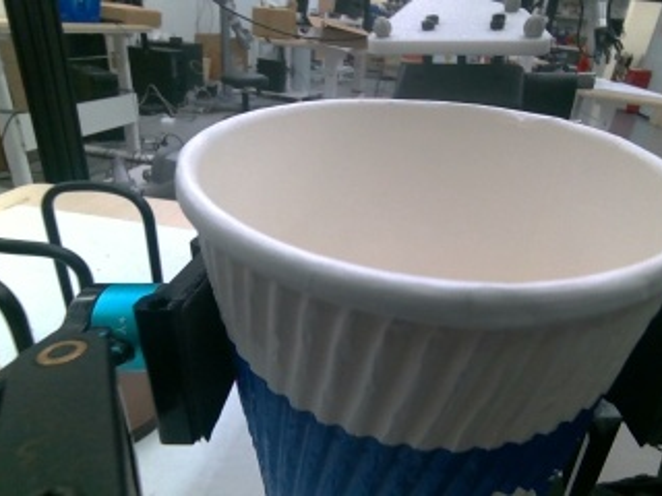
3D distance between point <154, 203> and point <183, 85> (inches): 152.0
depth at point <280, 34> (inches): 95.1
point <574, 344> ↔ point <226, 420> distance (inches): 11.0
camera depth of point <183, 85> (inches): 160.0
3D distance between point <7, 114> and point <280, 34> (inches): 51.2
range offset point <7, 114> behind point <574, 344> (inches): 73.4
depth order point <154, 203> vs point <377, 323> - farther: point <154, 203>
